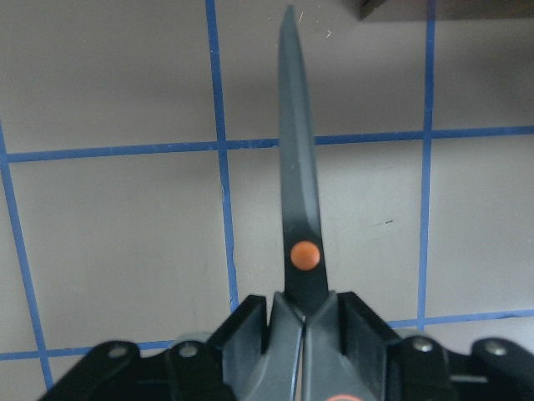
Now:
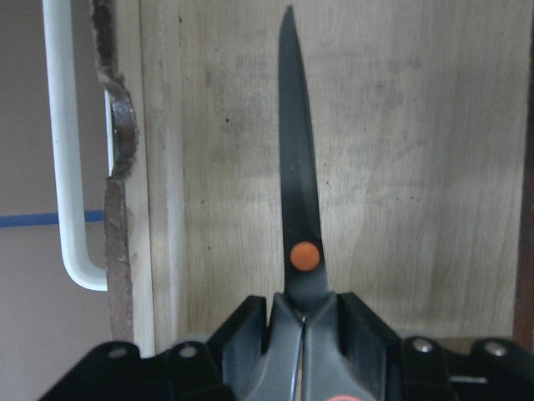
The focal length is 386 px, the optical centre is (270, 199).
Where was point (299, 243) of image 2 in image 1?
moved
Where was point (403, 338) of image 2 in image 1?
on the gripper
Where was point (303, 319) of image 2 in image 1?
moved
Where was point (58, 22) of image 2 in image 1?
out of view
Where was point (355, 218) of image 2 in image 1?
out of view
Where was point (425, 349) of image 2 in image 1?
on the gripper
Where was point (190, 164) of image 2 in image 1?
out of view
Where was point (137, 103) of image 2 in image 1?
out of view
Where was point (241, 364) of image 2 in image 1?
on the gripper
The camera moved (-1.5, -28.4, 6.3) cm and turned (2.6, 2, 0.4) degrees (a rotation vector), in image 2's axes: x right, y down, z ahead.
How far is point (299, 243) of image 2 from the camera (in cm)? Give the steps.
In image 1: it moved, so can't triangulate
Estimated depth: about 13.2 cm
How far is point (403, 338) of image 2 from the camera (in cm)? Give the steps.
In image 1: it moves with the camera, so can't triangulate
Estimated depth: about 10.1 cm
